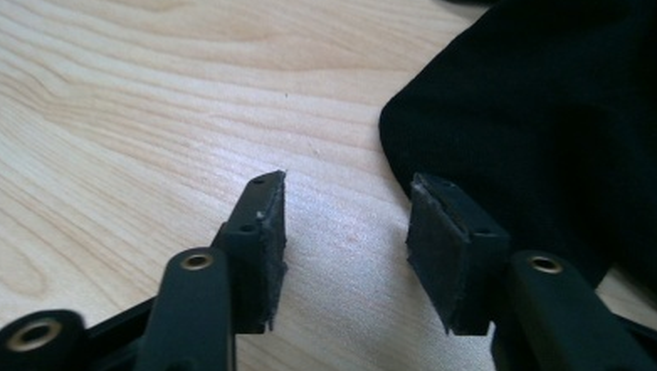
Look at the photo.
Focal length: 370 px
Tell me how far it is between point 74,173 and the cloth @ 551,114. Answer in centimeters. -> It's about 15.8 centimeters.
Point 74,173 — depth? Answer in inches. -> 4.8 inches from the camera.
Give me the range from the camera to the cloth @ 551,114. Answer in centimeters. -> Somewhere near 11.5 centimeters.
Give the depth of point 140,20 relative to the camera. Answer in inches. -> Point 140,20 sits about 6.6 inches away.
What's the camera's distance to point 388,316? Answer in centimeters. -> I'd estimate 9.9 centimeters.
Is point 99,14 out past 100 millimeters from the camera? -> Yes.
